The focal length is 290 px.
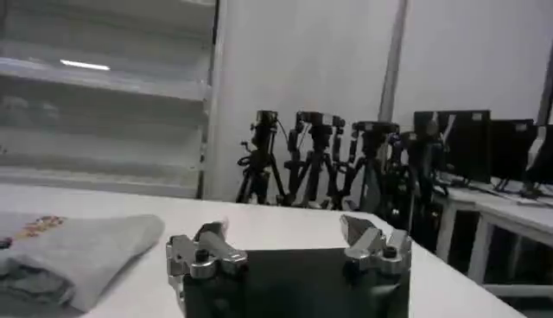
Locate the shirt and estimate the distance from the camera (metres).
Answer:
[73,250], 0.371 metres

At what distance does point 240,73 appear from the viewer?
5.244 feet

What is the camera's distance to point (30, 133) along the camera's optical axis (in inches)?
50.11

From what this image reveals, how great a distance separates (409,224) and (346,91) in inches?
34.85

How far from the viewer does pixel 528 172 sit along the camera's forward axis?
1521 mm

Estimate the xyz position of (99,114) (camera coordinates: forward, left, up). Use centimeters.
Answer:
(132.0, 83.7, 23.2)

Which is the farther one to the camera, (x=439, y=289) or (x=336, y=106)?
(x=336, y=106)

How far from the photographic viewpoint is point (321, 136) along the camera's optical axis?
1.315m

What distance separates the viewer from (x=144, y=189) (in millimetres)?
1038

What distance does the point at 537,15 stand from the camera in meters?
1.996

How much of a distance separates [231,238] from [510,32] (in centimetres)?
247.6

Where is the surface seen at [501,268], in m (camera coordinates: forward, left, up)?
(2.073, -1.625, -0.759)

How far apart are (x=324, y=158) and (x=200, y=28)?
33.28 inches

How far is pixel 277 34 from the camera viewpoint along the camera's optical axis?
1.642m

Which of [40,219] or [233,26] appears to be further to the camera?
[233,26]

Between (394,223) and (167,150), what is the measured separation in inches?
45.47

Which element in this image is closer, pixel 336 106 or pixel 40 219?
pixel 40 219

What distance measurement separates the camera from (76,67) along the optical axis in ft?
4.255
